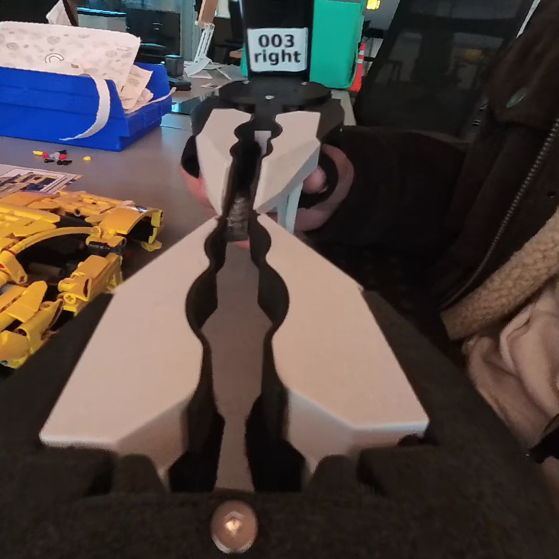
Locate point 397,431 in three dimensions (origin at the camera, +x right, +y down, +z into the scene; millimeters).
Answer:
(19, 25, 69)

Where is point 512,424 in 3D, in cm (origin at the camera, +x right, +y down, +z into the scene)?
(13.6, 8.4, 25.3)

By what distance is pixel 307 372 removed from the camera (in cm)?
7.7

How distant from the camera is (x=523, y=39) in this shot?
28.0 centimetres

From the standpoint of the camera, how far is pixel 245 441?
0.688 feet

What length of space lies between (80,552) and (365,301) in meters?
0.071

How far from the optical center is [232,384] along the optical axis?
239mm

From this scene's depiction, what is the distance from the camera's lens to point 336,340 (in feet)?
0.278

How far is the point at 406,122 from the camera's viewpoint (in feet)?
4.044

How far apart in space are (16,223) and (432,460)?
0.257m

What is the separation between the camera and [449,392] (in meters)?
0.076

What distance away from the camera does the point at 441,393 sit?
0.076 m

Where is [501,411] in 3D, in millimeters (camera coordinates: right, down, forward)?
(134, 79, 262)

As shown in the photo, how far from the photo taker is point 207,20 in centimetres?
141.9
